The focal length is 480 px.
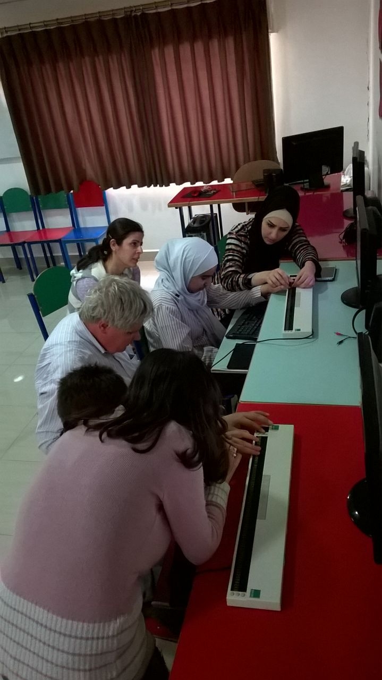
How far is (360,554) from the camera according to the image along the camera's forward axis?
970mm

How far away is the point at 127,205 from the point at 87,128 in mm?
793

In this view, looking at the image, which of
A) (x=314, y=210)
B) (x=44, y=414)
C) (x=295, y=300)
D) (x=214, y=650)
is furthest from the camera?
(x=314, y=210)

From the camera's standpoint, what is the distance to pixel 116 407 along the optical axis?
3.87 feet

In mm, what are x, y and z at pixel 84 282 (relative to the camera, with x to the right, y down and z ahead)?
(-507, -273, 2295)

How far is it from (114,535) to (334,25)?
4340 mm

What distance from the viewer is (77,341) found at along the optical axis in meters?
1.60

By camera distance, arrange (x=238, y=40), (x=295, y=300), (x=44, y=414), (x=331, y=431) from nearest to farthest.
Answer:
(x=331, y=431)
(x=44, y=414)
(x=295, y=300)
(x=238, y=40)

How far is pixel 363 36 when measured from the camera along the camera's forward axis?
383cm

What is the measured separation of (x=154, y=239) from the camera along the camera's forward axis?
504 centimetres

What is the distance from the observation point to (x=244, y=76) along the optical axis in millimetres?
4059

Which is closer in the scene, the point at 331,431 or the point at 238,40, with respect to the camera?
the point at 331,431

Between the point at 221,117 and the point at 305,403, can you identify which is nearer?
the point at 305,403

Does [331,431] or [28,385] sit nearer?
[331,431]

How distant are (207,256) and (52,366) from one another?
795 millimetres

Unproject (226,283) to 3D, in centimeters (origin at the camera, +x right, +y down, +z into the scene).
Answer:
(18, -28, 240)

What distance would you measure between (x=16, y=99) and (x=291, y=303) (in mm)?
3865

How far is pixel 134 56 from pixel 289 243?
106 inches

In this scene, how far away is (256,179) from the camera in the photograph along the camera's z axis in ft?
13.6

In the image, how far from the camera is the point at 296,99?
416cm

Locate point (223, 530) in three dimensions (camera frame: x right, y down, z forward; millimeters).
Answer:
(73, 428, 1076)

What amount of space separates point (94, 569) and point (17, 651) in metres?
0.24

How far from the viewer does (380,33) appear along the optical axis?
277cm
